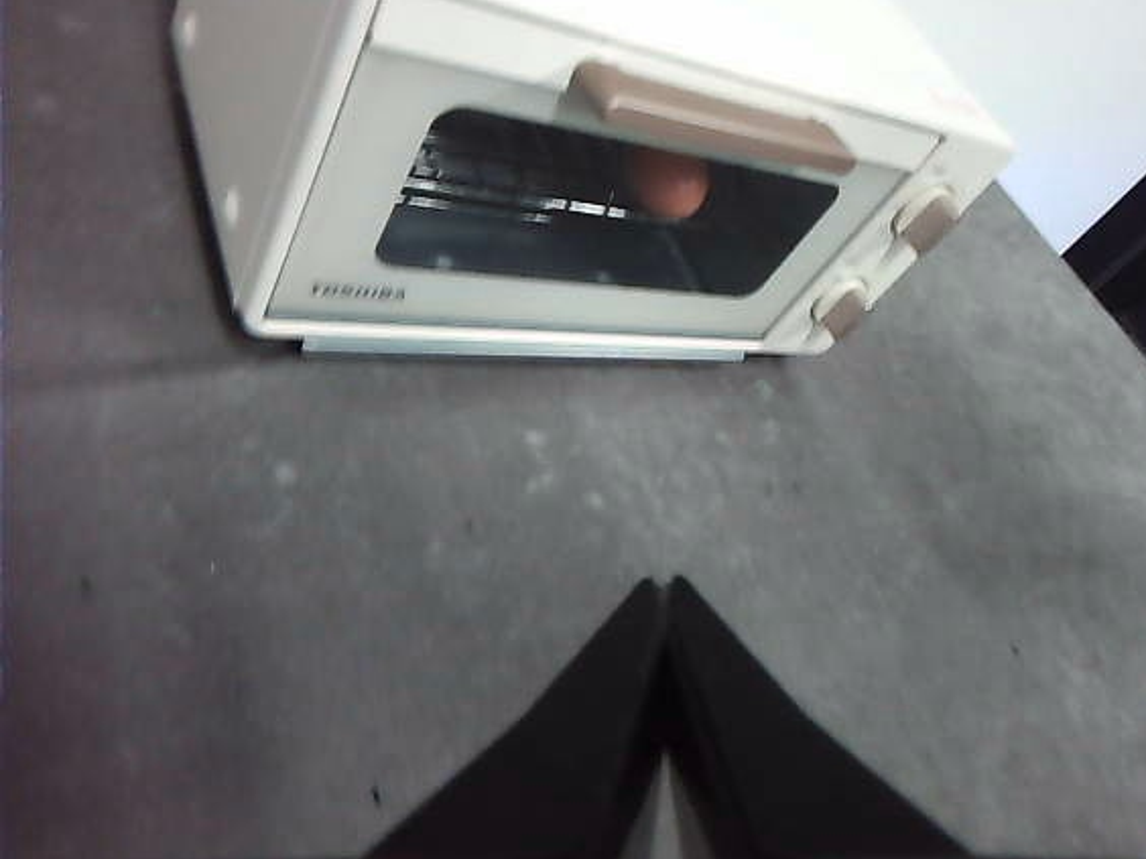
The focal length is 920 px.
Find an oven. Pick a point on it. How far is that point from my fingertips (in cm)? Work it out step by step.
Where the fingertips would meet: pixel (673, 602), depth ≈ 12.3 cm
Oven: pixel (307, 17), depth ≈ 31.8 cm
Ahead = object depth - fingertip depth = 31.8 - 12.3 = 19.5 cm
Right of the fingertips ≈ -12.4 cm
Down from the fingertips ≈ -15.5 cm
Straight-line distance = sqrt(ahead^2 + right^2 + down^2) = sqrt(19.5^2 + (-12.4)^2 + (-15.5)^2) = 27.8 cm
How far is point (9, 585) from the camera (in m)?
0.305
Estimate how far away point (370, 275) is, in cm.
39.3
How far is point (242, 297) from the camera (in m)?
0.382
